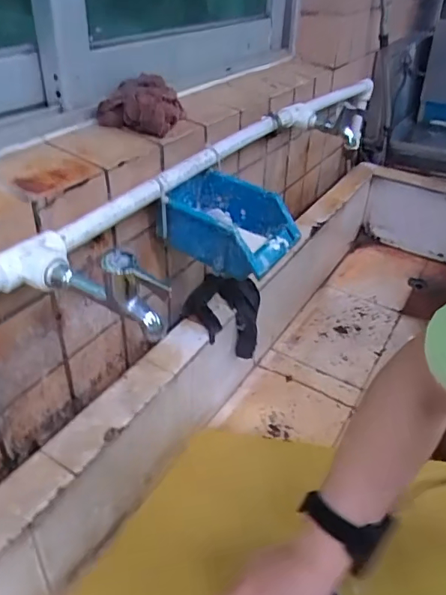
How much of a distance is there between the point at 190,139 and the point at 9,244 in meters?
0.312

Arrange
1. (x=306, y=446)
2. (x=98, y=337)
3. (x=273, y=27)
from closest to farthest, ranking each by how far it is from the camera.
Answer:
(x=98, y=337) < (x=306, y=446) < (x=273, y=27)

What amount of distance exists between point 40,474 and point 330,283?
0.863 m

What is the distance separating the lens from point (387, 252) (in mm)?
1384

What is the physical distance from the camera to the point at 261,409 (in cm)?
88.2

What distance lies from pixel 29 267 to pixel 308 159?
79.6 centimetres

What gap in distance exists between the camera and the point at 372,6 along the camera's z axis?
3.724ft

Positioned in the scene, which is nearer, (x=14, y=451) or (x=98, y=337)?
(x=14, y=451)

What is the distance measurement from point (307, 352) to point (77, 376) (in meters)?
0.524

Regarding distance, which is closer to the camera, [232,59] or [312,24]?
[232,59]

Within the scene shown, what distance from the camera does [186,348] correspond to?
0.726 meters

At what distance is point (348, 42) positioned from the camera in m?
1.134

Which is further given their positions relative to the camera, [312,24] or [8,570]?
[312,24]

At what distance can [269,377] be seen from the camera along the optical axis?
3.118 ft

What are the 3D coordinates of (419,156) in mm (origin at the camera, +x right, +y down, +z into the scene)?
(557, -402, 1386)

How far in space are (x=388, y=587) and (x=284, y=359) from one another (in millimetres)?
527

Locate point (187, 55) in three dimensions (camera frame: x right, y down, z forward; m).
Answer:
(-0.059, -0.404, 0.805)

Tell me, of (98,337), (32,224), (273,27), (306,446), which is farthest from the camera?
(273,27)

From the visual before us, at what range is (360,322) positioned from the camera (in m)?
1.109

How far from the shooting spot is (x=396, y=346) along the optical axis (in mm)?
1054

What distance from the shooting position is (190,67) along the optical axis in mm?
832

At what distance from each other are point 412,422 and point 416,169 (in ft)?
3.661

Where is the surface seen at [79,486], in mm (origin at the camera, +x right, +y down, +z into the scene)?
(-162, 212, 555)
